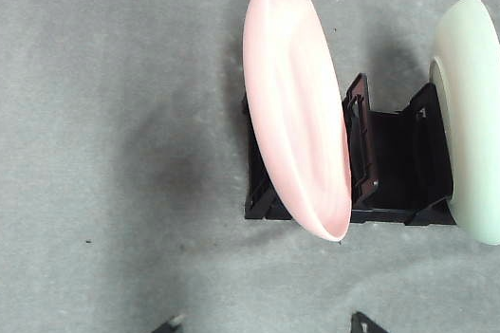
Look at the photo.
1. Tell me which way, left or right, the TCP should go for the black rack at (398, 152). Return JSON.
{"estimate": "right"}
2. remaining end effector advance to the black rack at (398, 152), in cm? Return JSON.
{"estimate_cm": 33.0}
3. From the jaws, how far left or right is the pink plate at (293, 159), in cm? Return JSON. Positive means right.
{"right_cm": 1.4}
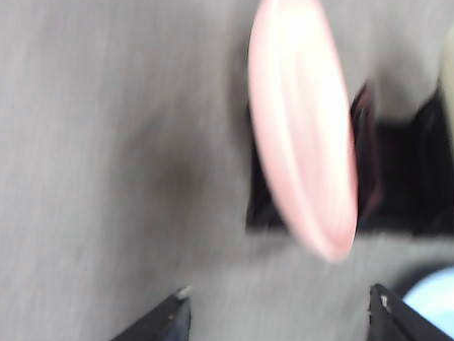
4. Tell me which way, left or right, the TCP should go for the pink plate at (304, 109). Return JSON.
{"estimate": "right"}
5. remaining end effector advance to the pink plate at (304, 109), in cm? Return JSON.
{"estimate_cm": 22.9}
